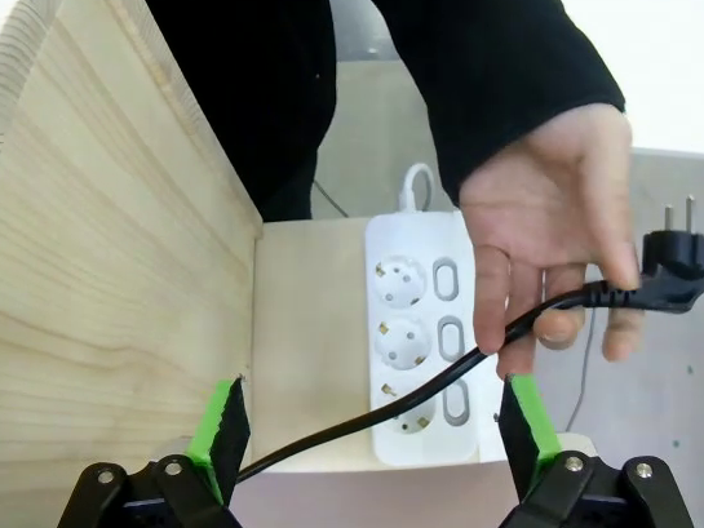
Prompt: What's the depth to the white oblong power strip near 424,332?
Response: approx. 12.0 in

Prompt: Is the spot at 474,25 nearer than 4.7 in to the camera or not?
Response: no

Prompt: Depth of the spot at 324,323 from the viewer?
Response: approx. 13.8 in

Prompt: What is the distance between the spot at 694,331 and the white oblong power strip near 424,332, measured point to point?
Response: approx. 56.8 in

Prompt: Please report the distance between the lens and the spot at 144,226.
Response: approx. 7.6 in

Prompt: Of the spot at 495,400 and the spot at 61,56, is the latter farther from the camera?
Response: no

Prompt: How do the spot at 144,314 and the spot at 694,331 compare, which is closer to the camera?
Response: the spot at 144,314

